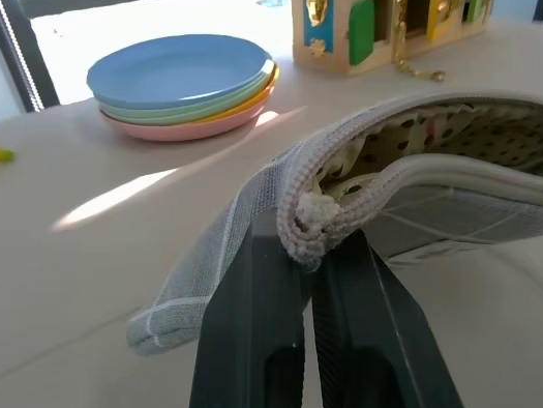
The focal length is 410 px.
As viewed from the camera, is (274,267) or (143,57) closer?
(274,267)

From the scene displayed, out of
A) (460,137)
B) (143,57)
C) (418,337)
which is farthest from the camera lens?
(143,57)

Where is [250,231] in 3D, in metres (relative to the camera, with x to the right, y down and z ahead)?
(-0.004, 0.005, 0.073)

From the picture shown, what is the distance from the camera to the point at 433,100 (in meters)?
0.093

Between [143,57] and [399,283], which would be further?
[143,57]

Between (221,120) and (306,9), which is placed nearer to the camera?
(221,120)

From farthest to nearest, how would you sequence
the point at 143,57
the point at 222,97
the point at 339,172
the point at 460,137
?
the point at 143,57
the point at 222,97
the point at 460,137
the point at 339,172

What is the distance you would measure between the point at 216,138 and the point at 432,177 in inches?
13.49

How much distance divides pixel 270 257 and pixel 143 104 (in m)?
0.340

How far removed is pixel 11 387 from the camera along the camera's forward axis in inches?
7.88

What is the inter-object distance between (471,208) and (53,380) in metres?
0.205

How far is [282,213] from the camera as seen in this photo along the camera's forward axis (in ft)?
0.232

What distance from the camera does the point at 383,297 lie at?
0.215 ft

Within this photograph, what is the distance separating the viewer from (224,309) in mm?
64

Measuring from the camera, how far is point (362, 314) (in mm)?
63

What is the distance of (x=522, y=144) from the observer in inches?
4.82

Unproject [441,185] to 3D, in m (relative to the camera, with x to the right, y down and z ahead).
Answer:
(0.036, -0.004, 0.088)

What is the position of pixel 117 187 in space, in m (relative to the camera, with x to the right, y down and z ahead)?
(-0.132, -0.014, 0.348)

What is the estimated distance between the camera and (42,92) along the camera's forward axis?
71.9cm

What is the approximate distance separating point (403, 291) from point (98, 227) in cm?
28.3

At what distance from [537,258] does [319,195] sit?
0.737 feet

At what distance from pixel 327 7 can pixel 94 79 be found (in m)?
0.289

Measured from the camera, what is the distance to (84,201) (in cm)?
33.6
